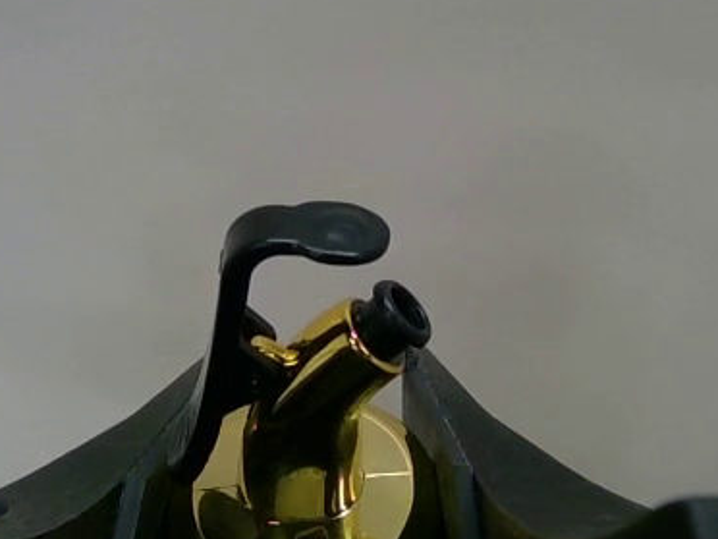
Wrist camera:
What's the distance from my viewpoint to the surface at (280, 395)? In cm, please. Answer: Approximately 10.1 centimeters.
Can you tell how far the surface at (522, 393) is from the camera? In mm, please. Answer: Roughly 350 millimeters.
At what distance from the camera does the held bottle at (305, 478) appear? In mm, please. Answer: Roughly 103 millimeters from the viewpoint.
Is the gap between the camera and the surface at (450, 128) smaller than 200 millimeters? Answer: no
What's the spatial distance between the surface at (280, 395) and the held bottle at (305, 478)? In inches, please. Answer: They're about 0.5 inches apart.
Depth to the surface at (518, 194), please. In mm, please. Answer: 297 millimeters.
